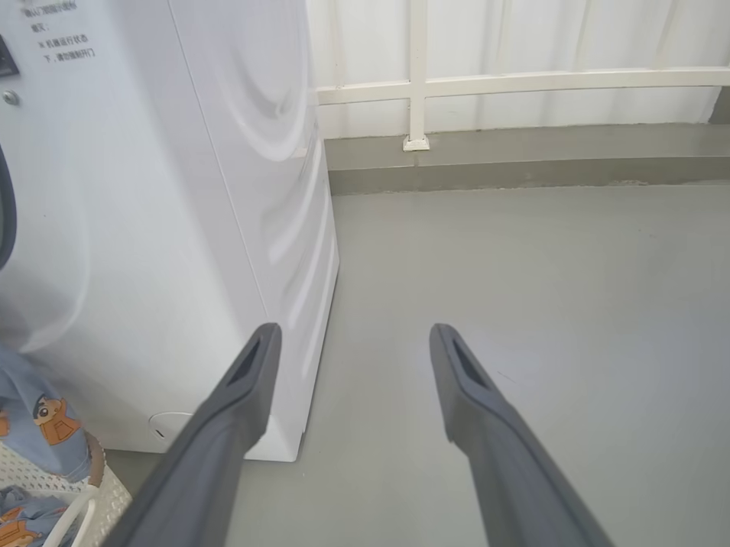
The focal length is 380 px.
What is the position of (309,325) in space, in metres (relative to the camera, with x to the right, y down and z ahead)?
(-0.076, 0.072, 0.512)

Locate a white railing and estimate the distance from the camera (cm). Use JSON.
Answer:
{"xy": [420, 75], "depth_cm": 89.3}

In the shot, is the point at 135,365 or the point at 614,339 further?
the point at 614,339

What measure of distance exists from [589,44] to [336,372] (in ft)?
3.114

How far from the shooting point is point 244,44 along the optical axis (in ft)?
0.968

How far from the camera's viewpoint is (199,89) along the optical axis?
0.231m

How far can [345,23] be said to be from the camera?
0.879 metres

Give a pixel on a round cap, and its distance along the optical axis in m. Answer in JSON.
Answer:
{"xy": [167, 424], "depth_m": 0.400}

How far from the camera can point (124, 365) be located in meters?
0.334

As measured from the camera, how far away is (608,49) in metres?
0.893

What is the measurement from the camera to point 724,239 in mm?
729

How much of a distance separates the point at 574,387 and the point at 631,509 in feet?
0.499

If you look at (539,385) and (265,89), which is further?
(539,385)

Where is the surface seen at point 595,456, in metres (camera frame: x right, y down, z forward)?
(0.265, 0.211, 0.442)

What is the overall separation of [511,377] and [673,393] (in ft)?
0.649

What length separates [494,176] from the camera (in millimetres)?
935

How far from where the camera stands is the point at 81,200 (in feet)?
0.746

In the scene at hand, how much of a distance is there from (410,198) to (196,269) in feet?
2.506

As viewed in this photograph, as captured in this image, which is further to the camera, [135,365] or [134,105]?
[135,365]
